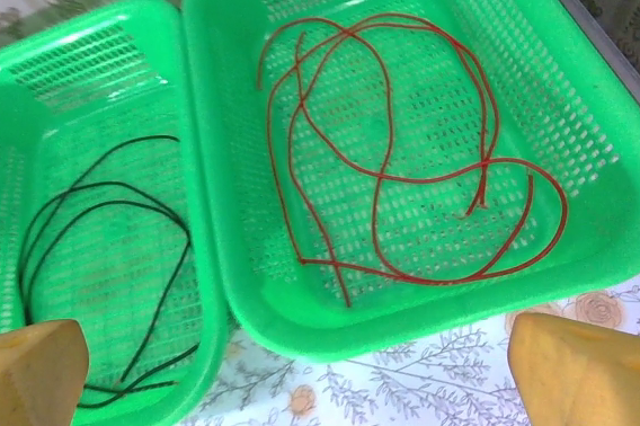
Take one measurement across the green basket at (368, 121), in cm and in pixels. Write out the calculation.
Physical size ≈ 26.5 cm
Endpoints: (204, 167), (601, 57)
Size in the image = √((601 − 204)² + (167 − 57)²) = 412 px
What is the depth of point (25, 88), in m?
0.464
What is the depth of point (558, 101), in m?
0.301
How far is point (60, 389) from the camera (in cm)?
8.4
